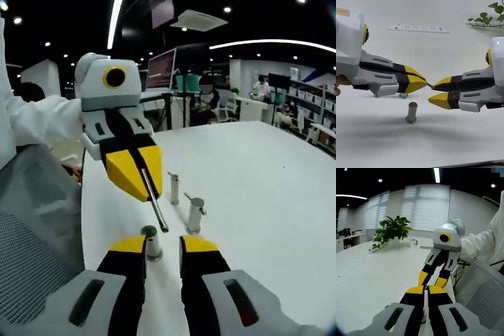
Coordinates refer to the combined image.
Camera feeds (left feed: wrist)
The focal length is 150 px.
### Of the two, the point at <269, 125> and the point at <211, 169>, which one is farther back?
point at <269, 125>

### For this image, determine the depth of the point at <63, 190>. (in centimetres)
28.0

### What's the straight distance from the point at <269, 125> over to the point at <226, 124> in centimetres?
41.0

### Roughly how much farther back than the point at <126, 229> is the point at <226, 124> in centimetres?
57.0

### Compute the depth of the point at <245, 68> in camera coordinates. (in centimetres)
414.4

